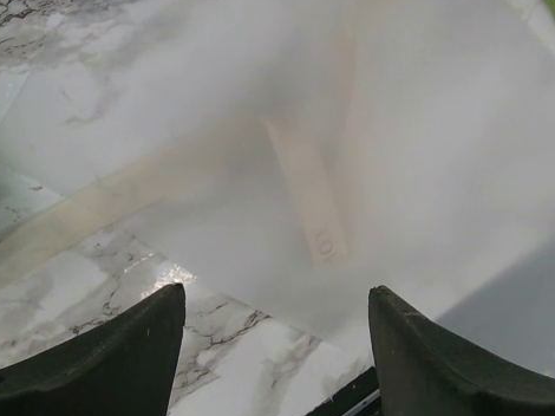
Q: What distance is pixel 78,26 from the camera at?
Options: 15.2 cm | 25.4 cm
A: 25.4 cm
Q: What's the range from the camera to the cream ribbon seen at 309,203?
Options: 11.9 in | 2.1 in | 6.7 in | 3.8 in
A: 11.9 in
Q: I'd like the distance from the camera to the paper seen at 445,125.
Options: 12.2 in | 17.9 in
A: 12.2 in
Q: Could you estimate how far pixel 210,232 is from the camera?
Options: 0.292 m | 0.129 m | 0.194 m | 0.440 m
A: 0.292 m
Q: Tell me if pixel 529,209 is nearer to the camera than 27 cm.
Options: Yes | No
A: No
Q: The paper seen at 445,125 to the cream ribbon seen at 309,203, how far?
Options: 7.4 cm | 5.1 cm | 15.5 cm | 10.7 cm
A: 10.7 cm
